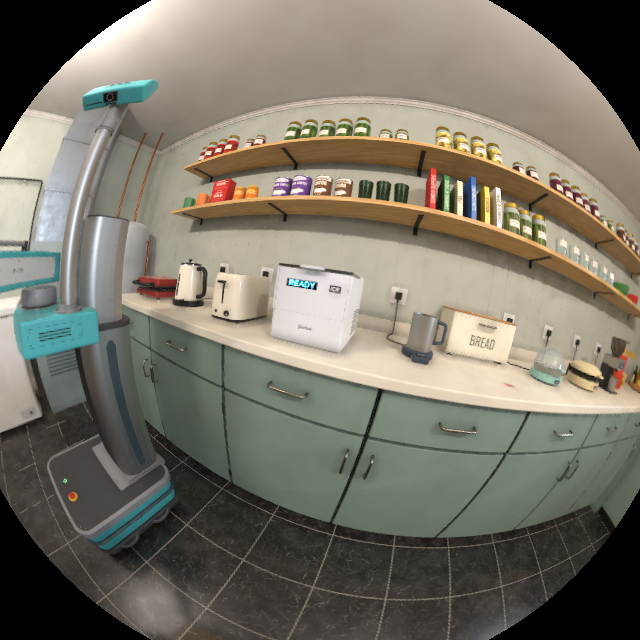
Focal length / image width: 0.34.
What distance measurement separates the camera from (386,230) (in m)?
1.036

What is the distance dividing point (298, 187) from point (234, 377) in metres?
0.899

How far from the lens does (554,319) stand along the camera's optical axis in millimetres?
769

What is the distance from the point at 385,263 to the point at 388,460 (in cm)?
89.5

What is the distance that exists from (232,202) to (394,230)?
2.909 ft

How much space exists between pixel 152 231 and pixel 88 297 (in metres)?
1.775

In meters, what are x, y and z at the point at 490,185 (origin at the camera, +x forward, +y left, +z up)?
(0.779, -0.945, 0.746)

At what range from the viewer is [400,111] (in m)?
0.867

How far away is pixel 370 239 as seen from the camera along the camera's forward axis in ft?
3.501

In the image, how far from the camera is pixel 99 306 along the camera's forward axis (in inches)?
16.25

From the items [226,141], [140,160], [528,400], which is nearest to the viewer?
[528,400]

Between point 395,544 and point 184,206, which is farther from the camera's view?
point 184,206

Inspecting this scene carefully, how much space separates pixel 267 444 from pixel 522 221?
58.55 inches

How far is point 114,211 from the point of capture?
1295 millimetres

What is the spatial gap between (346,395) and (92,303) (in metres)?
0.808

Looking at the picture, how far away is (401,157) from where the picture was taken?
2.799 feet

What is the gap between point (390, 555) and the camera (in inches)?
21.28

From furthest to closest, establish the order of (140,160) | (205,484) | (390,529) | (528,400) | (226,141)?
(140,160)
(226,141)
(205,484)
(390,529)
(528,400)

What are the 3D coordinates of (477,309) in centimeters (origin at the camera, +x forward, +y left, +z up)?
(94.3, -83.2, 5.5)

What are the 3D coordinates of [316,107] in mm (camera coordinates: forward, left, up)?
(1011, 25, 1491)

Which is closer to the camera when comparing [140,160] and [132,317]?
[132,317]

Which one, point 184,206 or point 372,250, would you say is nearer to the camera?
point 372,250

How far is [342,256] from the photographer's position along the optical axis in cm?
112.3
